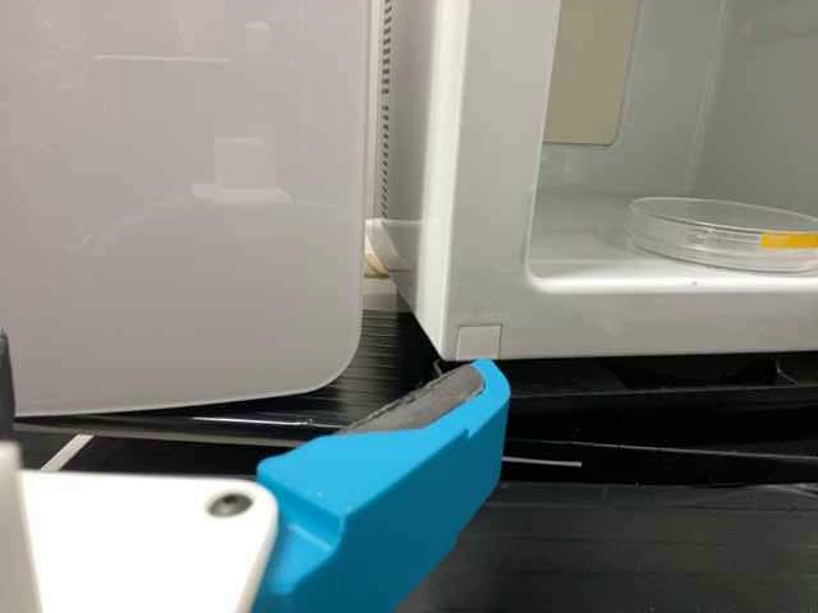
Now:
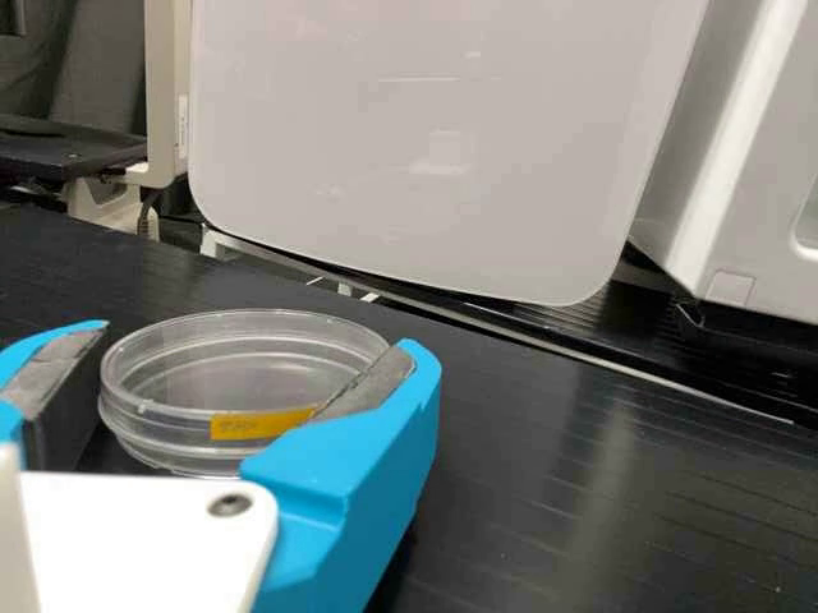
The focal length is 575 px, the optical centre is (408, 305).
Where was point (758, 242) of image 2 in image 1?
[493, 285]
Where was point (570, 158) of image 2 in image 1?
[268, 222]
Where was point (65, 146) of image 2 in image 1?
out of view
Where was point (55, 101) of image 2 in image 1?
out of view
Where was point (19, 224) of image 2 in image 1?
out of view
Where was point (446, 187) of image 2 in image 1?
[120, 284]
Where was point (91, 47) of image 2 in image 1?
out of view
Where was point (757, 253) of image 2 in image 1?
[495, 298]
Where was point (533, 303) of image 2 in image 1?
[279, 395]
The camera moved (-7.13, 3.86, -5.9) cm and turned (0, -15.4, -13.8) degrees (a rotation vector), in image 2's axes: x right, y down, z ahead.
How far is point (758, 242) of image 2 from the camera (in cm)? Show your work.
Match in image 1: (493, 285)
Lens distortion: small
Corrected for the turn = (493, 285) rotated by (0, 15.4, 13.8) degrees = (663, 326)
Disparity in x = 663 - 758 = -95 px
Pixels from centre = 663 - 408 = 255 px
Depth = (focal length · move right - pixels from centre · move ahead) / disparity = (575 · (-7.13) - 255 · (-5.9)) / (-95) = (-4099.75 - (-1504.5)) / (-95) = -2595.25 / (-95) = 27.3 cm
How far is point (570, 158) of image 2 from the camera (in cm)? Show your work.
Match in image 1: (268, 222)
Lens distortion: small
Corrected for the turn = (268, 222) rotated by (0, 15.4, 13.8) degrees = (447, 212)
Disparity in x = 447 - 570 = -123 px
Pixels from centre = 447 - 408 = 39 px
Depth = (focal length · move right - pixels from centre · move ahead) / disparity = (575 · (-7.13) - 39 · (-5.9)) / (-123) = (-4099.75 - (-230.1)) / (-123) = -3869.65 / (-123) = 31.5 cm
